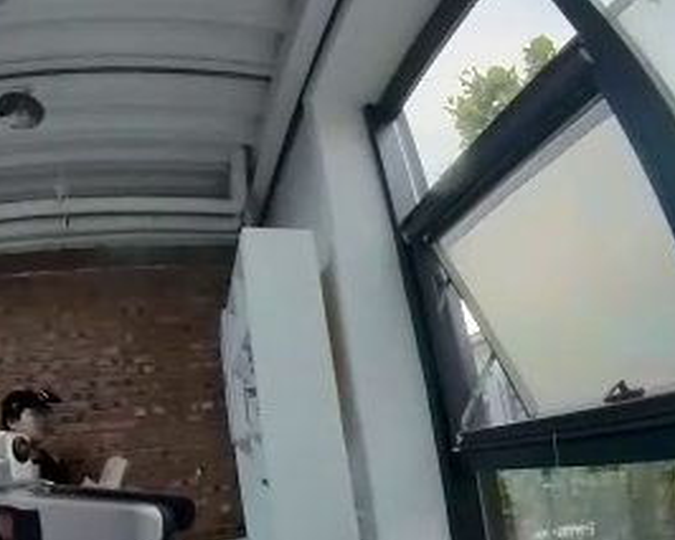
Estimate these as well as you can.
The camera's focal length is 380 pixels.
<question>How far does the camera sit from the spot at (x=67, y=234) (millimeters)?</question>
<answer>About 2056 mm from the camera.</answer>
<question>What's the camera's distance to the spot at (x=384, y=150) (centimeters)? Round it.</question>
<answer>It's roughly 164 cm from the lens.</answer>
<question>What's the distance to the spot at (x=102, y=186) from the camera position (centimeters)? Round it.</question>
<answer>221 cm from the camera.</answer>
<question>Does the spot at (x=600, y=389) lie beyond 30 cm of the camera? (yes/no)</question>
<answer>Yes</answer>
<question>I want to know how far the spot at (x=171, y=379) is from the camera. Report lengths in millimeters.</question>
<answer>About 2001 mm from the camera.</answer>
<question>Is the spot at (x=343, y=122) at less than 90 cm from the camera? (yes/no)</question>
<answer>No</answer>
